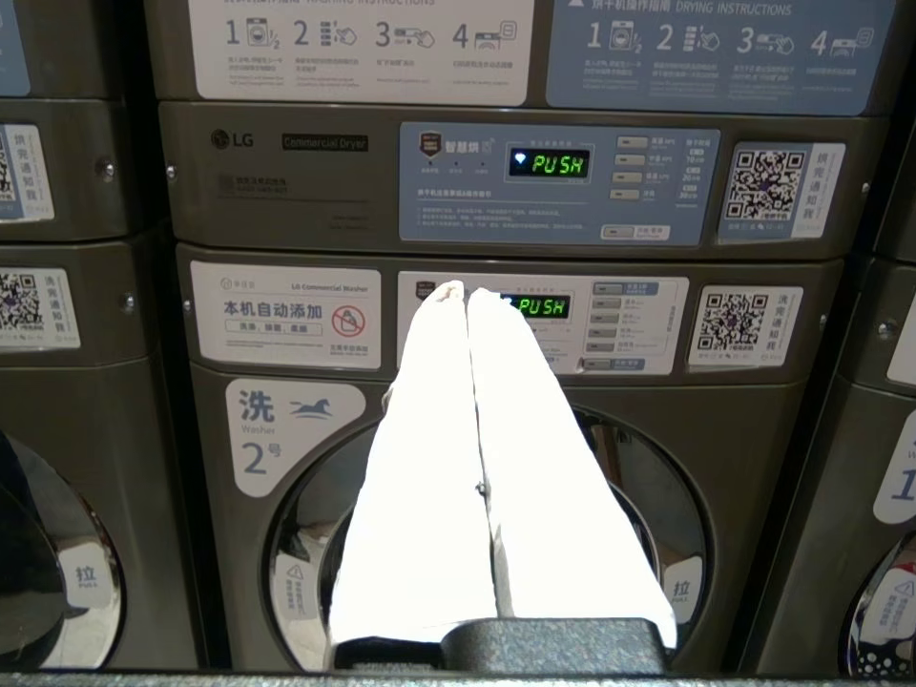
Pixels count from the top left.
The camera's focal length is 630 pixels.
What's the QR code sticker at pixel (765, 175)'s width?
roughly 66 mm
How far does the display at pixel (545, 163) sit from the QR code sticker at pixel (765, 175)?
It's about 203 mm.
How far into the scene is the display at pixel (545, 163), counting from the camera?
About 561 mm.
